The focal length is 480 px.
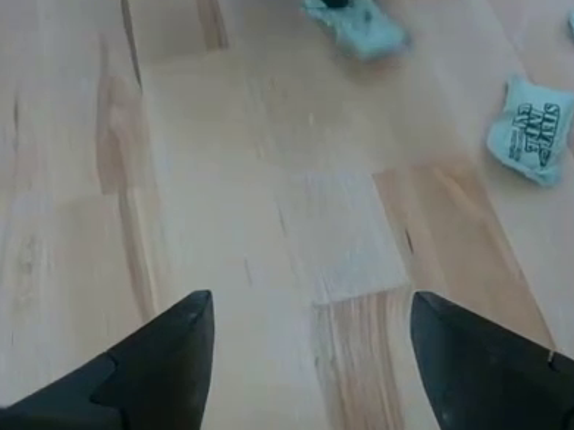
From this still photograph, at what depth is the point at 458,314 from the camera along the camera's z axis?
92 mm

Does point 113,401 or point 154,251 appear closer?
point 113,401

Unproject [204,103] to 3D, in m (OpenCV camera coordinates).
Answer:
(-0.037, -0.049, 0.211)

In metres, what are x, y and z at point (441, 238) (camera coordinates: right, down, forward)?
(0.060, 0.009, 0.189)

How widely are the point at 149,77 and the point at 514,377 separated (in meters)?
0.196

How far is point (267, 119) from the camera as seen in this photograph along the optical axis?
20.9 centimetres

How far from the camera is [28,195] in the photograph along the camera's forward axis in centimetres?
19.0

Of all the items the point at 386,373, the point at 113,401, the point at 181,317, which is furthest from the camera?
the point at 386,373

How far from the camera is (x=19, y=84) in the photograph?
0.698ft

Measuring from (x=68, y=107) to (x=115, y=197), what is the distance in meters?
0.052

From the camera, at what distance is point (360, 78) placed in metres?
0.220

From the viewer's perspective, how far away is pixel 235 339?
17.0cm

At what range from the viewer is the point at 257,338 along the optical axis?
0.170m

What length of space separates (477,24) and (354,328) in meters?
0.163

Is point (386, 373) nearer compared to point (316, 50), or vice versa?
point (386, 373)

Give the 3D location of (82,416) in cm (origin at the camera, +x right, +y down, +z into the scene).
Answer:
(-2.4, 2.3, 5.3)

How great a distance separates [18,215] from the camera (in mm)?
187

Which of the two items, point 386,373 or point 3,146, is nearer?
point 386,373

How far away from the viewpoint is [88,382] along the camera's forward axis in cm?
6.3

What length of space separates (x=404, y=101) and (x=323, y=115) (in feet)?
0.122

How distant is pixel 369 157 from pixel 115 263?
11.2 centimetres

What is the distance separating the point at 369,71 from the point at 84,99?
0.425ft

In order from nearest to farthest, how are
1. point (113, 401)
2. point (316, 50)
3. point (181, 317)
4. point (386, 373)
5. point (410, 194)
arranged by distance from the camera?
point (113, 401), point (181, 317), point (386, 373), point (410, 194), point (316, 50)
